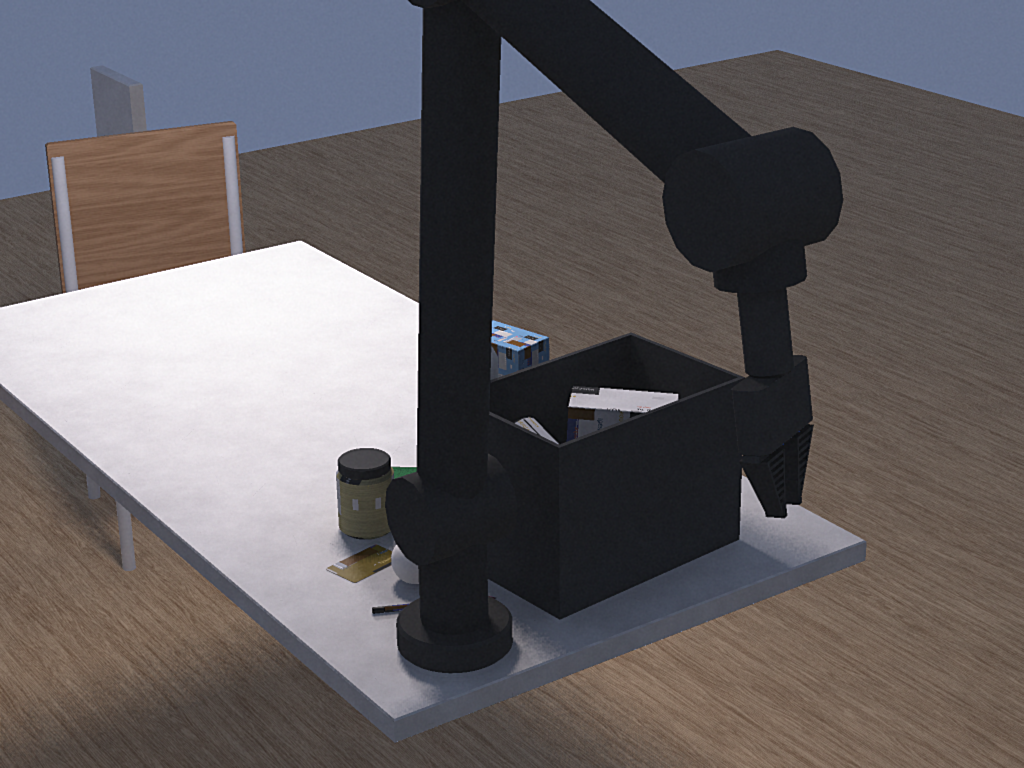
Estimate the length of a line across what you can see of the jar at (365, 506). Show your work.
Actual size ≈ 11.4 cm
Opposite edges: (365, 448), (365, 539)
Size in pixels = 539 - 448 = 91 px
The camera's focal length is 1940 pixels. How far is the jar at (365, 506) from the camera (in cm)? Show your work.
Distance from the camera = focal length · actual size / size in pixels = 1940 · 11.4 / 91 = 243.0 cm
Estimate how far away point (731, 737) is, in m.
3.559
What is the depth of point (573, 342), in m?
5.360
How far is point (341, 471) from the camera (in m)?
2.411
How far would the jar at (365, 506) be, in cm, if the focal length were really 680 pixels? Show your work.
Distance from the camera = focal length · actual size / size in pixels = 680 · 11.4 / 91 = 85.2 cm
